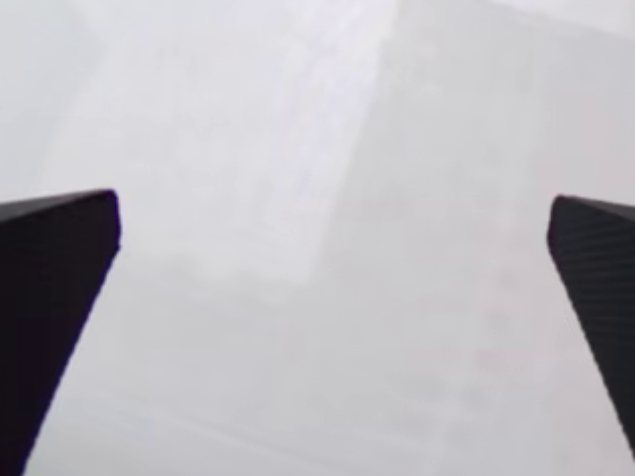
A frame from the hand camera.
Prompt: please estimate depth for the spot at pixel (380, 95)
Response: 64.6 cm

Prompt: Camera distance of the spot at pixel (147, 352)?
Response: 62.5 cm

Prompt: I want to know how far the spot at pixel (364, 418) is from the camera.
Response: 61.0 cm

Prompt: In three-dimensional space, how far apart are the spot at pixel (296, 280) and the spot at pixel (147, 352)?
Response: 15.4 cm

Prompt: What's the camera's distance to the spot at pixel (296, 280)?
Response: 63.0 cm

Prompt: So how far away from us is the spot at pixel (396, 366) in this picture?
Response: 61.5 cm

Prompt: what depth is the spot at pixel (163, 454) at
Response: 60.9 cm

